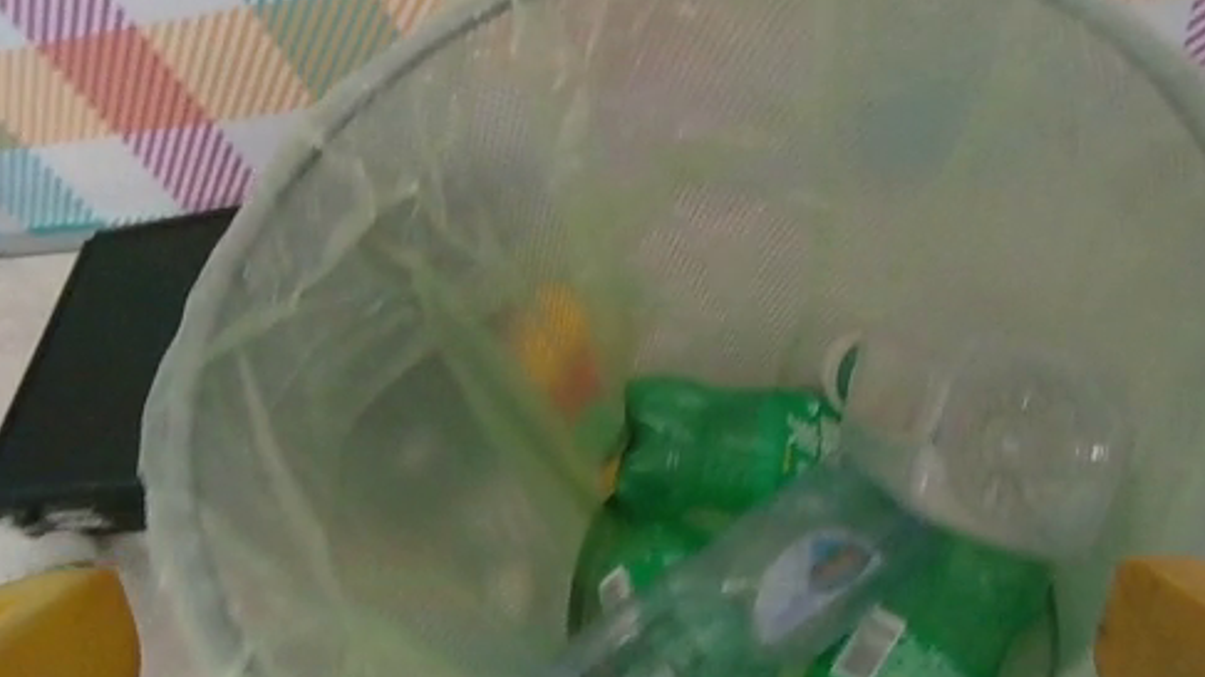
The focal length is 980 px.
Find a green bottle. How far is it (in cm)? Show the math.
Location: (712, 447)
Endpoints: (632, 444), (819, 461)
Span in pixels = sqrt((819 - 632)^2 + (461 - 444)^2) = 188 px
Actual span ≈ 8.1 cm
Depth = focal length * actual span / span in pixels = 980 * 8.1 / 188 = 42.2 cm
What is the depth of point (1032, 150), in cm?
28.4
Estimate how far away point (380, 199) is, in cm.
31.6
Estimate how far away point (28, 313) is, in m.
0.745
